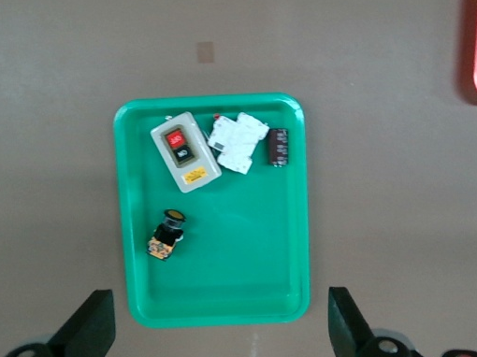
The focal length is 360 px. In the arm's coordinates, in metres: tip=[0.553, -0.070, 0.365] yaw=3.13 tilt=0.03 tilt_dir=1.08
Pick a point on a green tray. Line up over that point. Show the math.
Green tray: at (238, 270)
Where the gripper would land: (242, 172)
Gap right in the picture ~ -0.010 m
Gap up in the picture ~ -0.150 m
Picture right, in the arm's axes = (cos(yaw), sin(yaw)) = (cos(3.13), sin(3.13)) = (-1.000, 0.012)
Picture up, in the arm's axes = (-sin(yaw), cos(yaw)) = (-0.012, -1.000)
Move = gap right * picture right + gap up * picture up = -0.010 * (-1.000, 0.012) + (-0.150) * (-0.012, -1.000) = (0.012, 0.150) m
New position = tip + move = (0.553, -0.070) + (0.012, 0.150) = (0.565, 0.080) m
Distance to move = sqrt(0.012**2 + 0.150**2) = 0.150 m
Lined up to begin with (within 0.02 m)? 0.150 >= 0.02, so no
